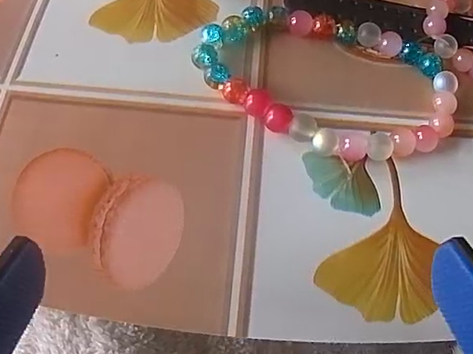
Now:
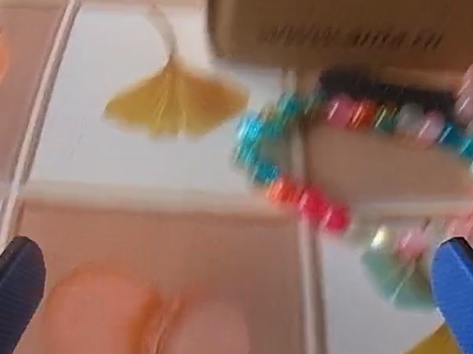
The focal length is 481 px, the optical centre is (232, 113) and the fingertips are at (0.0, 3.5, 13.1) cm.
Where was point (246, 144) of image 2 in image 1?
[205, 48]
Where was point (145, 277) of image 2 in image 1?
[102, 159]
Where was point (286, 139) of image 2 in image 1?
[247, 46]
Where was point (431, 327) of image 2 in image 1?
[363, 233]
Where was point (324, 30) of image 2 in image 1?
out of view
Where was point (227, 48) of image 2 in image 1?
out of view
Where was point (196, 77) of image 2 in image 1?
out of view
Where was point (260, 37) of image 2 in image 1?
out of view
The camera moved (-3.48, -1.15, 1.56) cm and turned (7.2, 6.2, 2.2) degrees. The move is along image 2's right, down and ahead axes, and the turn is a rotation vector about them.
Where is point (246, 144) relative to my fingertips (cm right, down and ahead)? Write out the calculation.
Same point in image 1: (205, 48)
Lens distortion: small
Without the rotation = (205, 48) rotated by (-7.2, -6.2, -2.2) degrees = (151, 111)
Parallax in x = 151 − 246 = -95 px
Pixels from centre = 151 − 232 = -81 px
Depth = (focal length × move right − pixels from centre × move ahead) ÷ parallax = (481 × (-3.48) − (-81) × 1.56) ÷ (-95) = (-1673.88 − (-126.36)) ÷ (-95) = -1547.52 ÷ (-95) = 16.3 cm
Right of the camera = (x − centre x) × depth ÷ focal length = (246 − 232) × 16.3 ÷ 481 = 0.5 cm
Down from the camera = (y − centre y) × depth ÷ focal length = (144 − 113) × 16.3 ÷ 481 = 1.1 cm
Offset = (right, down, depth) − fingertips = (0.5, 1.1, 16.3) − (0.0, 3.5, 13.1) = (0.5, -2.4, 3.2) cm
Between the fingers? no
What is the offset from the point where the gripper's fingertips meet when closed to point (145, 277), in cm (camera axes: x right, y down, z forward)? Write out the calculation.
Same point in image 1: (102, 159)
Lens distortion: significant, but it mostly cancels in the depth
Without the rotation = (102, 159) rotated by (-7.2, -6.2, -2.2) degrees = (44, 230)
Parallax in x = 44 − 145 = -101 px
Pixels from centre = 44 − 232 = -188 px
Depth = (focal length × move right − pixels from centre × move ahead) ÷ parallax = (481 × (-3.48) − (-188) × 1.56) ÷ (-101) = (-1673.88 − (-293.28)) ÷ (-101) = -1380.6 ÷ (-101) = 13.7 cm
Right of the camera ≈ -2.6 cm
Down from the camera ≈ 4.9 cm
Offset = (right, down, depth) − fingertips = (-2.6, 4.9, 13.7) − (0.0, 3.5, 13.1) = (-2.6, 1.4, 0.6) cm
Between the fingers? maybe
